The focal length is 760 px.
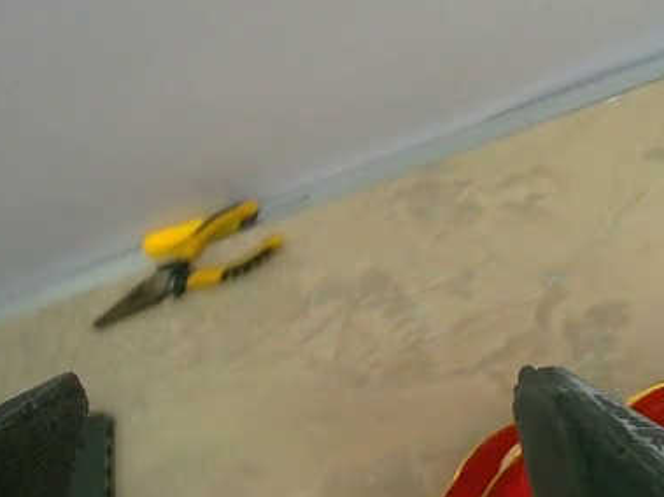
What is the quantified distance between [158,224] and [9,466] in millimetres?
538

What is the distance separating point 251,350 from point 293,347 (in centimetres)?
3.3

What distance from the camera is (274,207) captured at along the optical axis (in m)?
0.651

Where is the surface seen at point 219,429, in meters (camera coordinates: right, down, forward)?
(-0.084, 0.135, 0.564)

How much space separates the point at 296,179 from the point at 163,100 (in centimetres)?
15.8

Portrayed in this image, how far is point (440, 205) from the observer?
2.095 ft

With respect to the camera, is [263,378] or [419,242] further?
[419,242]

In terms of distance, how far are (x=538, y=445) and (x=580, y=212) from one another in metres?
0.513

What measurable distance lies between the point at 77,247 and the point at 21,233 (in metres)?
0.050

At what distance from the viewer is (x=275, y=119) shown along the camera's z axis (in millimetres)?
591

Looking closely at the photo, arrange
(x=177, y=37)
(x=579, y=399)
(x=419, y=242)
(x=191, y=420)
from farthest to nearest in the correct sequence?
1. (x=419, y=242)
2. (x=191, y=420)
3. (x=177, y=37)
4. (x=579, y=399)

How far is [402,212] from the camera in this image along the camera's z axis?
637mm

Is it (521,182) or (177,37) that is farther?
(521,182)

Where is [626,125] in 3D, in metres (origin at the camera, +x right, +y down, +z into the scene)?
(0.263, -0.110, 0.664)

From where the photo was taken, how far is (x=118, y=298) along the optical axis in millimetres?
617

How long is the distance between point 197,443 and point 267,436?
52 millimetres

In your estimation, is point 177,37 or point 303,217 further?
point 303,217

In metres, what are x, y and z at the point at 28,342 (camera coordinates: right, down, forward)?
(-0.242, 0.075, 0.606)

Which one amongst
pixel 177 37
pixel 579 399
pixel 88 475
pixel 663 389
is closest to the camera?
pixel 579 399

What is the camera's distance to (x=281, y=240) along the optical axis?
62.7 cm

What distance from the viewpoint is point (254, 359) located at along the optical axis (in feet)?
1.923

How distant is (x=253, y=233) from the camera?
638mm

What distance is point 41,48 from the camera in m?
0.462
